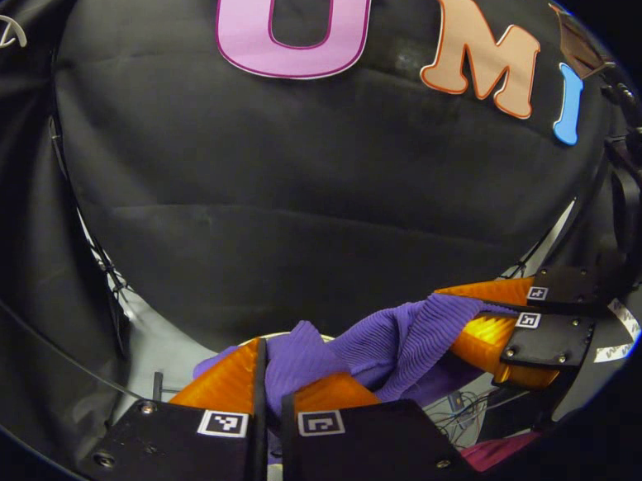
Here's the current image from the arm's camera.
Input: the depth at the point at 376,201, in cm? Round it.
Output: 53
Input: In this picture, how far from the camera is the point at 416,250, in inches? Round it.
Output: 25
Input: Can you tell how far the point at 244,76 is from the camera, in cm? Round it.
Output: 34
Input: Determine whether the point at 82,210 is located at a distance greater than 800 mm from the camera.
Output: no
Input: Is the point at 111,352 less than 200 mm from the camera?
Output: no
